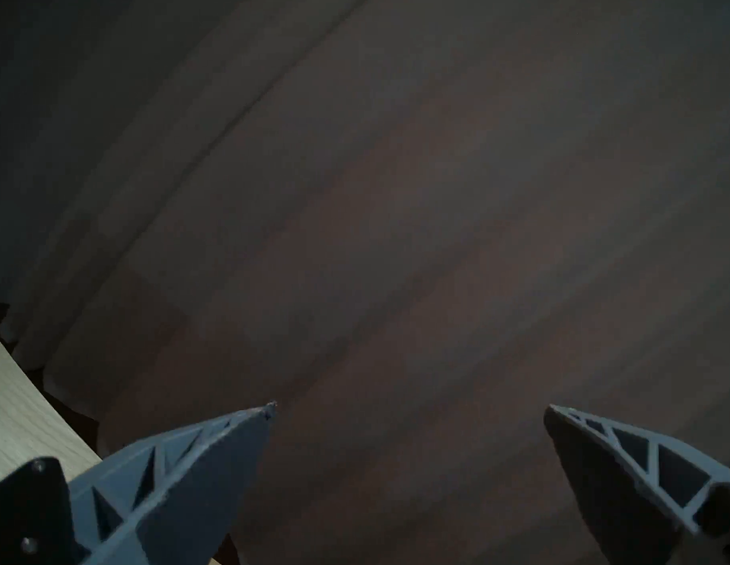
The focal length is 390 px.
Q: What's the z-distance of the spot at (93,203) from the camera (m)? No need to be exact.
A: Looks like 0.79 m.
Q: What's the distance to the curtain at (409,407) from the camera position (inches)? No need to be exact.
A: It's roughly 31 in from the lens.
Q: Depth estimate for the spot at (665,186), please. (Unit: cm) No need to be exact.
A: About 59 cm from the camera.
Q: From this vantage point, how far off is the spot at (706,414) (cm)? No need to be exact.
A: It's about 65 cm away.
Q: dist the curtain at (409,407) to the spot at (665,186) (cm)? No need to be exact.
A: Around 64 cm.
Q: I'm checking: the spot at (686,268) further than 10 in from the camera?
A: Yes.
